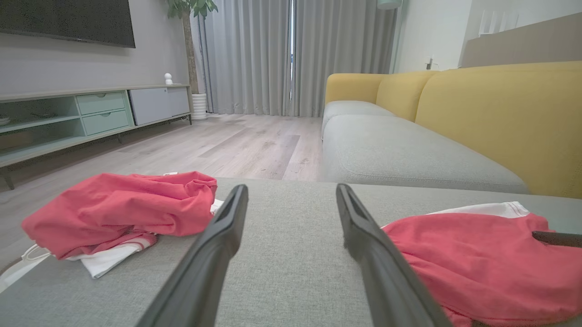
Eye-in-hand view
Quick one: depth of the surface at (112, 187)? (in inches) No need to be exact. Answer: It's roughly 11 in from the lens.
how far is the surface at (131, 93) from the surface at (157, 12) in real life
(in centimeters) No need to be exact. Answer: Estimated: 141 cm.
